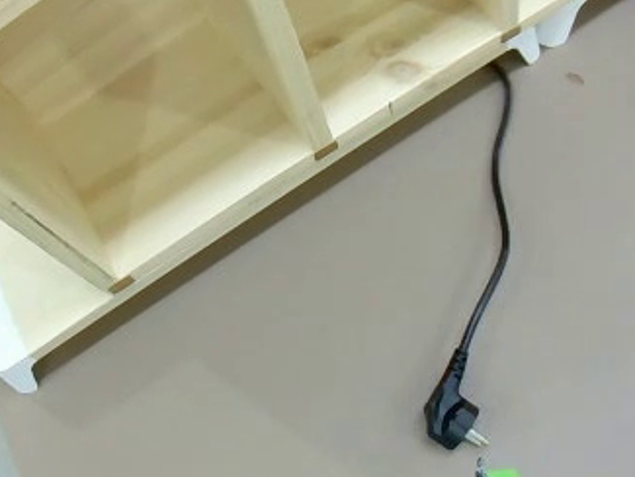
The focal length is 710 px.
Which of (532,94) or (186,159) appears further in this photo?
(532,94)

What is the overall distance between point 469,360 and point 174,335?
24.2 centimetres

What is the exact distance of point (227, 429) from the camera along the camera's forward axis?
1.774 ft

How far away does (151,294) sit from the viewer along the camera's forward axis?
597mm

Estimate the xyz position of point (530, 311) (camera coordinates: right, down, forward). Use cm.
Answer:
(16.7, 5.4, 53.4)

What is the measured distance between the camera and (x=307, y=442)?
52.6 cm

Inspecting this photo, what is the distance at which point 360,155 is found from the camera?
61.2 centimetres

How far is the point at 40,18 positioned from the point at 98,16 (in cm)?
5.1

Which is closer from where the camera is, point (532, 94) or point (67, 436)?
point (67, 436)

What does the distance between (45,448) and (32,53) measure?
0.337 metres

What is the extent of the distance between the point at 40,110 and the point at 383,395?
37.9cm

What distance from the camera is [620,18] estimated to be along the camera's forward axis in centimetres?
62.2

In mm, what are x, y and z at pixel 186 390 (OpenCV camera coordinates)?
(-105, 123, 560)

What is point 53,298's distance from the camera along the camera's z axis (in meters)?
0.557

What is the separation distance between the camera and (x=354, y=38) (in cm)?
57.5

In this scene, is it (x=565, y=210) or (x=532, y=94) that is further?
(x=532, y=94)

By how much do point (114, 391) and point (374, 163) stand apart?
11.60 inches

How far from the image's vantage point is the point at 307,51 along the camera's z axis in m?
0.578

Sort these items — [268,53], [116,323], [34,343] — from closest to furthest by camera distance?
[268,53] < [34,343] < [116,323]

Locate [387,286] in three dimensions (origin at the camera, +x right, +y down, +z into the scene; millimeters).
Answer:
(57, 37, 563)

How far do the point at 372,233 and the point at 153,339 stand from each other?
8.00 inches

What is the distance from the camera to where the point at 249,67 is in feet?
1.909

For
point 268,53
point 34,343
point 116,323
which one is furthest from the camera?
point 116,323
